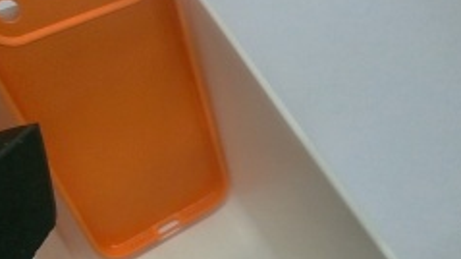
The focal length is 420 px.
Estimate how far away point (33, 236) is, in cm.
8.3
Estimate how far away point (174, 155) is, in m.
0.199
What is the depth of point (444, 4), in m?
0.314
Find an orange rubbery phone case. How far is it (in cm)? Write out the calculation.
Position in the image: (78, 37)
Edge pixels: (11, 107), (179, 12)
Span in the image = √((179 - 11)² + (107 - 12)²) = 193 px
True span ≈ 7.4 cm
Distance = focal length × true span / span in the image = 420 × 7.4 / 193 = 16.1 cm
